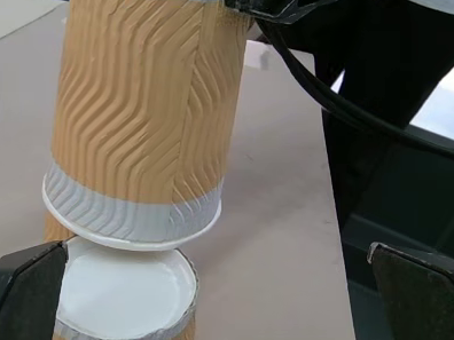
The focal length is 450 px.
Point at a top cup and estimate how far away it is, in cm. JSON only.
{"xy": [153, 49], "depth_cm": 12.1}
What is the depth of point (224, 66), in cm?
13.4
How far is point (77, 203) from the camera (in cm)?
14.4
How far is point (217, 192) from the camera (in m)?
0.159
